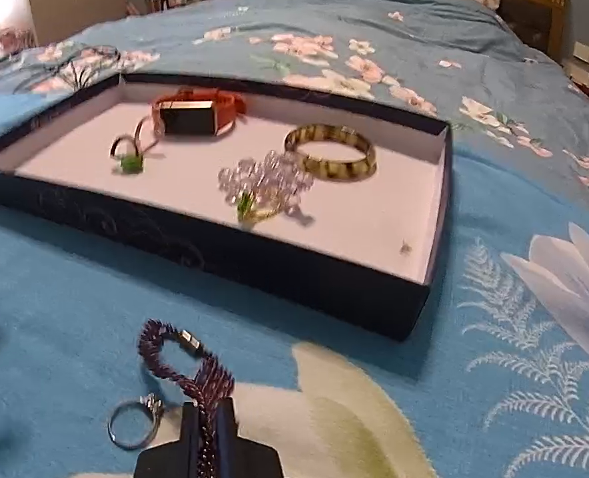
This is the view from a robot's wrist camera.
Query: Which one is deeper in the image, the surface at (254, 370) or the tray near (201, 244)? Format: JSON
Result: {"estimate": "tray near (201, 244)"}
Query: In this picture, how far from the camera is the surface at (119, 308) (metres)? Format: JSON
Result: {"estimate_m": 0.164}
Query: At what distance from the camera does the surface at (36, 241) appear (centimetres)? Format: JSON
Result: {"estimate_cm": 19.6}
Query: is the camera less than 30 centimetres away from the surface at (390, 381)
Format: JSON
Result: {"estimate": true}
